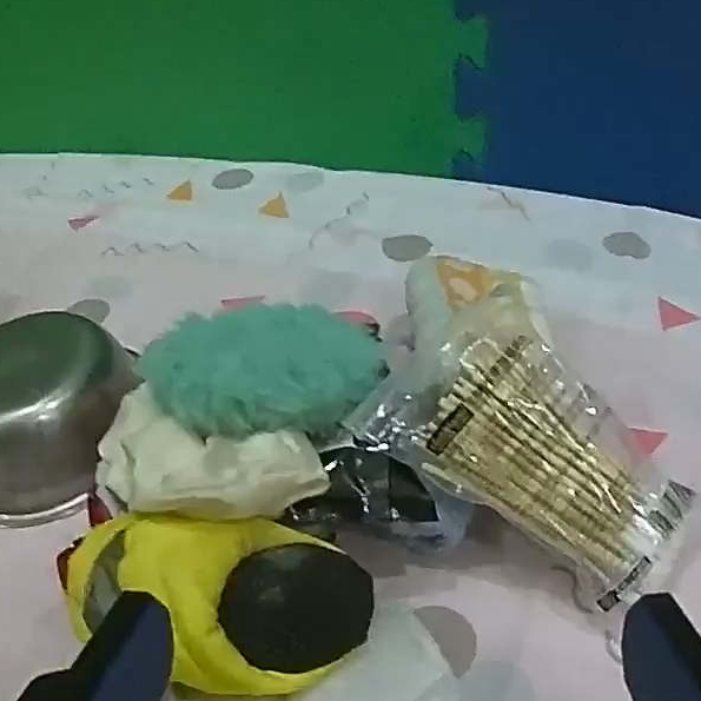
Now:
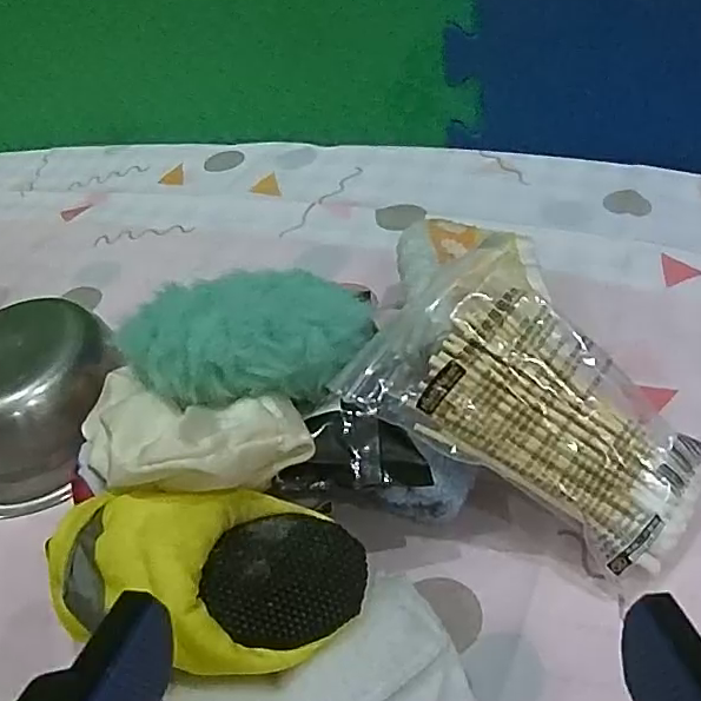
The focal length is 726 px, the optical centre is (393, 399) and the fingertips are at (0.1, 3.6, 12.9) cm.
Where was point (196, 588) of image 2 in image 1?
[214, 612]
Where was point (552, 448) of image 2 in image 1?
[551, 491]
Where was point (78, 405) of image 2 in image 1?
[92, 423]
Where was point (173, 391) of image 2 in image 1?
[195, 421]
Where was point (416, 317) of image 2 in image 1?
[427, 360]
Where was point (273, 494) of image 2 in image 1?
[287, 524]
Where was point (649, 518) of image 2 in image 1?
[638, 560]
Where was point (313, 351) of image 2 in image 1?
[330, 390]
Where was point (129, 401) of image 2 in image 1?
[150, 427]
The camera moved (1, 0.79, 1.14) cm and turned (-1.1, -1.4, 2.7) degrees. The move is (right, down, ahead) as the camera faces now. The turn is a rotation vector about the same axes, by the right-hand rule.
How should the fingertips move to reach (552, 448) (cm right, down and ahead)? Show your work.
In image 1: (551, 491)
Lens distortion: too large to triangulate
Depth by eye ≈ 22.6 cm
Right of the camera ≈ 5.1 cm
Down from the camera ≈ 1.6 cm
From the fingertips = (right, down, depth) - fingertips = (5.1, 1.6, 22.6) - (0.1, 3.6, 12.9) = (5.0, -2.0, 9.7) cm
Between the fingers? no
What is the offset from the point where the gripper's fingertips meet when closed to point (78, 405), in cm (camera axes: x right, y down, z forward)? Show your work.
In image 1: (92, 423)
Lens distortion: too large to triangulate
Depth by eye ≈ 29.3 cm
Right of the camera ≈ -13.6 cm
Down from the camera ≈ 0.3 cm
From the fingertips = (right, down, depth) - fingertips = (-13.6, 0.3, 29.3) - (0.1, 3.6, 12.9) = (-13.7, -3.3, 16.4) cm
Between the fingers? no
